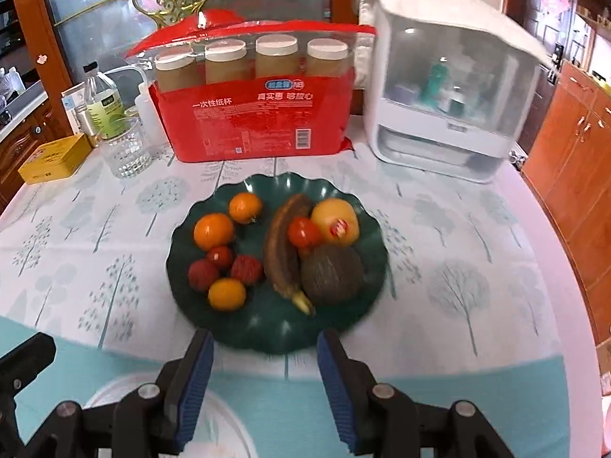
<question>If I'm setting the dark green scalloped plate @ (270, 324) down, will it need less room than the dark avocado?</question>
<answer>no</answer>
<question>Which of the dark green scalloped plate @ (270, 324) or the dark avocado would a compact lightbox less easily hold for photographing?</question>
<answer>the dark green scalloped plate</answer>
